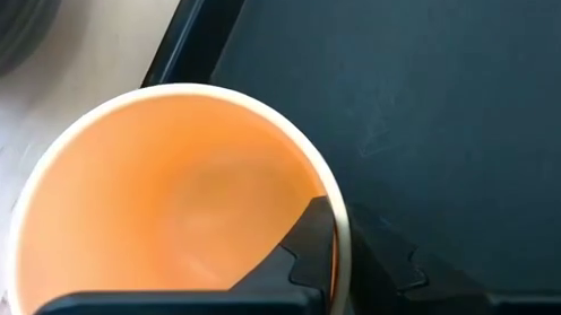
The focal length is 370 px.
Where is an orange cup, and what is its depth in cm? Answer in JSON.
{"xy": [173, 183], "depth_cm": 13.8}
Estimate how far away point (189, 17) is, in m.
0.181
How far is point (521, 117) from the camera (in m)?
0.210
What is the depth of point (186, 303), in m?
0.034
